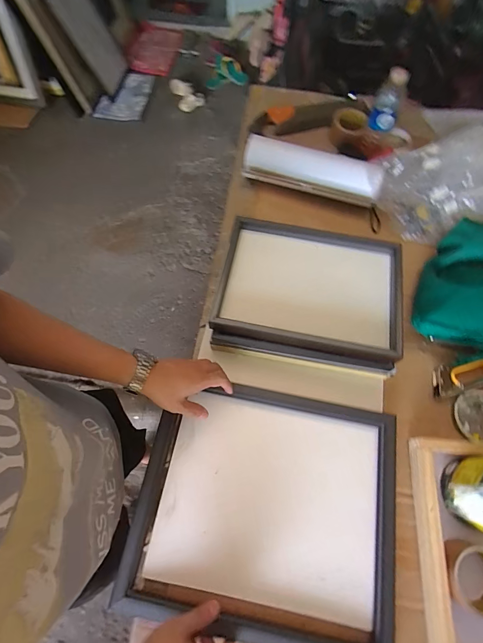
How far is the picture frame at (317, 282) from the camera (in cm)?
60.7
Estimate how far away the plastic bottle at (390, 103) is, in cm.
73.7
